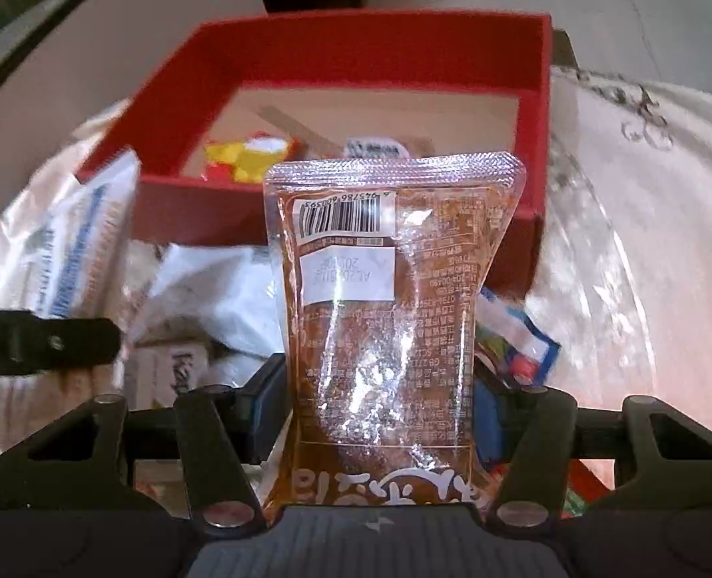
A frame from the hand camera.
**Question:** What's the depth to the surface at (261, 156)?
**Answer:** 31.9 cm.

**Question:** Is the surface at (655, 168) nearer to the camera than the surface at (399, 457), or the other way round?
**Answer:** The surface at (399, 457).

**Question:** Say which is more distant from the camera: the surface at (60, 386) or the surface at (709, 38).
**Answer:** The surface at (709, 38).

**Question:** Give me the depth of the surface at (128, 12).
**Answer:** 47.8 cm.

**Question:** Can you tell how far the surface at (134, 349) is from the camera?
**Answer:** 27.5 cm.

